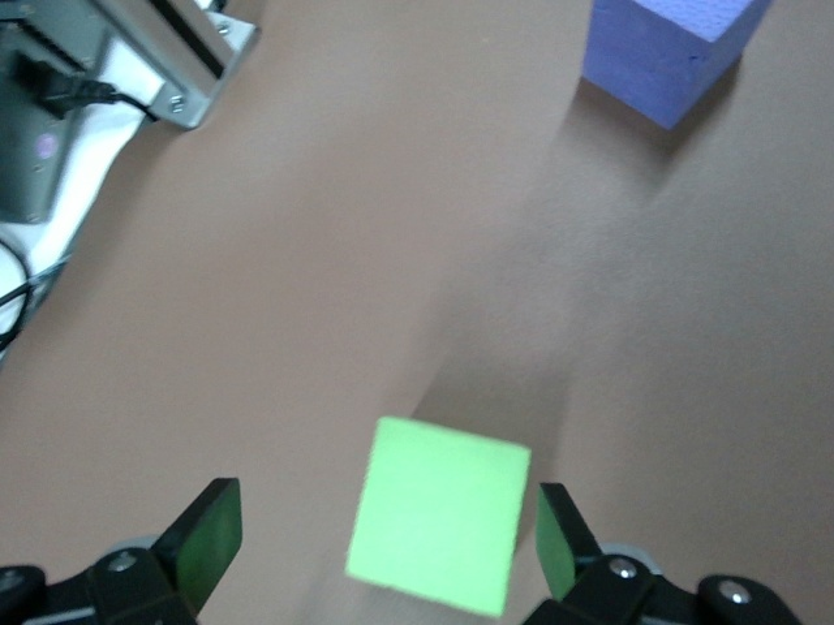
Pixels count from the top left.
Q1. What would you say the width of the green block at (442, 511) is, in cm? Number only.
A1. 6.0

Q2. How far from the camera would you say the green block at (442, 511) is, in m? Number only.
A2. 0.189

